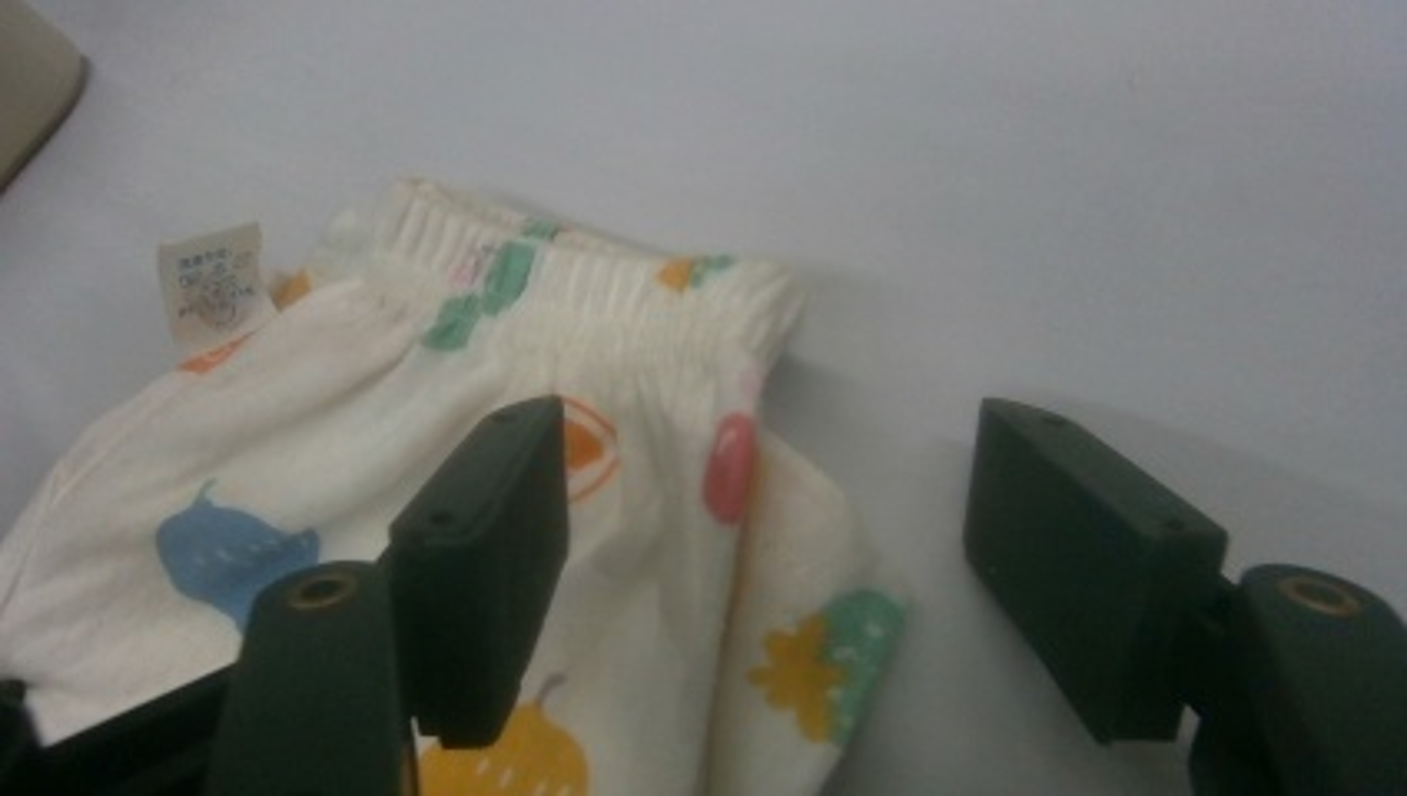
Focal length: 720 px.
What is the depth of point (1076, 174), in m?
0.126
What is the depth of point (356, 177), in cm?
19.1
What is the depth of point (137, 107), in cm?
24.5
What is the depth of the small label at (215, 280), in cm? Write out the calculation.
Real span ≈ 2.2 cm
Edges: (205, 237), (230, 344)
Span in the image = √((230 − 205)² + (344 − 237)²) = 110 px
Depth = focal length × real span ÷ span in the image = 720 × 2.2 ÷ 110 = 14.4 cm
